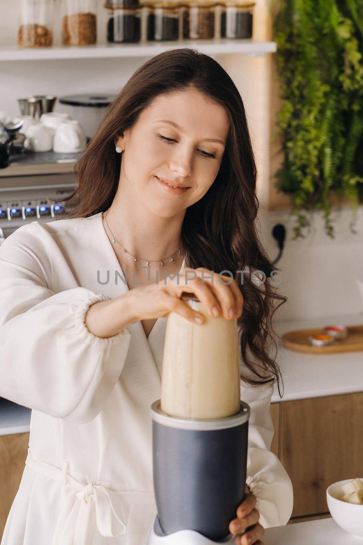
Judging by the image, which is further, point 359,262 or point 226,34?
point 359,262

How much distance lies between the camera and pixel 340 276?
291 centimetres

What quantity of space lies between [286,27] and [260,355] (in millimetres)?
1522

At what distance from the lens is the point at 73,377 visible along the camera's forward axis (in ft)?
3.40

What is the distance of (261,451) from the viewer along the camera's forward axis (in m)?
1.28

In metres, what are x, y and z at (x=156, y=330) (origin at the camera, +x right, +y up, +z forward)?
(-0.05, -0.10, 1.38)

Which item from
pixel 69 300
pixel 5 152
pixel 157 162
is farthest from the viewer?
pixel 5 152

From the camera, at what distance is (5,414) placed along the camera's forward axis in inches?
86.3

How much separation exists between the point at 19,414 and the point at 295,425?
31.8 inches

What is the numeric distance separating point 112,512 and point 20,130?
1343 mm

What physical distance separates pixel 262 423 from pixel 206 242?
0.36 m

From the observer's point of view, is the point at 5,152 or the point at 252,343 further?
the point at 5,152

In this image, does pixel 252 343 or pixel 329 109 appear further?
pixel 329 109

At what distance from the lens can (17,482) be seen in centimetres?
211

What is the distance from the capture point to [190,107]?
129 cm

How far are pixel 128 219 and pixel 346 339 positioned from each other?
56.9 inches

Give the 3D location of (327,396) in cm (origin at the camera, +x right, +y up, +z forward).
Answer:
(43, -37, 229)

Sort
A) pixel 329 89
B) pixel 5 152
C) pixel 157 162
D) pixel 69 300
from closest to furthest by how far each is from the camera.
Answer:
1. pixel 69 300
2. pixel 157 162
3. pixel 5 152
4. pixel 329 89

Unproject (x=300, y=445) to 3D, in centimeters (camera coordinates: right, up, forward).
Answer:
(36, -52, 231)

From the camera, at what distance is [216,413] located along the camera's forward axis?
0.93 m

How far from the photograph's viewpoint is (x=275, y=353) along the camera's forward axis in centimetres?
256

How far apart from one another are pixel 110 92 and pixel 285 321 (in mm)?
1044

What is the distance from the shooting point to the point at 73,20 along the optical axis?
7.64ft
